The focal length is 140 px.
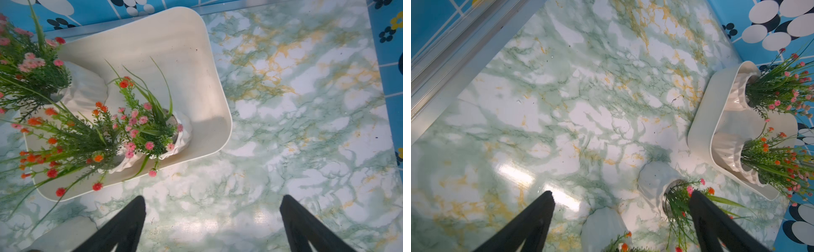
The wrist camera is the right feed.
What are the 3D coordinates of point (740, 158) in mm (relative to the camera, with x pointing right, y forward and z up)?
(282, 328, -88)

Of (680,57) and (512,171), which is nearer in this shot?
(512,171)

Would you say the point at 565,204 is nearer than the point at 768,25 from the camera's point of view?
Yes

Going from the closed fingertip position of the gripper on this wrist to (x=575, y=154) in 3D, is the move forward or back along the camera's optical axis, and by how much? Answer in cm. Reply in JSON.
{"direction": "forward", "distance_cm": 18.1}

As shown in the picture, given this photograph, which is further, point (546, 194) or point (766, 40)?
point (766, 40)

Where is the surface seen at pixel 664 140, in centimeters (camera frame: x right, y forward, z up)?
(11.5, 35.6, -5.3)

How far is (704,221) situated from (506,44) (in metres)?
0.320

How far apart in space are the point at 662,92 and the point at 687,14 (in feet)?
0.655

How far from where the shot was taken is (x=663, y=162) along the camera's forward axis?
36.0 centimetres

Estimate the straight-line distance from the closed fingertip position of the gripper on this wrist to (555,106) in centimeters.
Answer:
21.2

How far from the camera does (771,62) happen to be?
0.430 metres

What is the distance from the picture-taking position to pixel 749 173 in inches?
13.52

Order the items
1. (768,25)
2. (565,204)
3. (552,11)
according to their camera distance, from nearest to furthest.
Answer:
1. (552,11)
2. (565,204)
3. (768,25)

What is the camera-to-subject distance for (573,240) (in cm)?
28.6

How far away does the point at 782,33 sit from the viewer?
0.366 meters

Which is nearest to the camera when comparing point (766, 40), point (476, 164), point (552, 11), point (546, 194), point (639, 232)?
point (546, 194)

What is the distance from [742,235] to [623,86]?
0.895ft

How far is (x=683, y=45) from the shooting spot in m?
0.358

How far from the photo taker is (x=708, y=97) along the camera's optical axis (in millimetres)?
365

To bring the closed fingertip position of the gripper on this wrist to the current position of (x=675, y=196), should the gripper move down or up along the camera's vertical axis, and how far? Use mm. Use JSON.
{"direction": "down", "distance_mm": 81}

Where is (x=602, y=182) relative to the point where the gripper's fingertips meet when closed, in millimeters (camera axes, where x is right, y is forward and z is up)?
(-36, 206, -77)

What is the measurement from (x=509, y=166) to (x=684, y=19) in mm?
482

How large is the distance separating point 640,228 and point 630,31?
0.429m

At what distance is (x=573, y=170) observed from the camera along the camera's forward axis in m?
0.277

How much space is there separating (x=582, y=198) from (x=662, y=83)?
0.299m

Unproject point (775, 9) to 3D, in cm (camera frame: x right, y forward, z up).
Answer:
(37.8, 34.0, 24.8)

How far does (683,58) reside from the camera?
0.361 meters
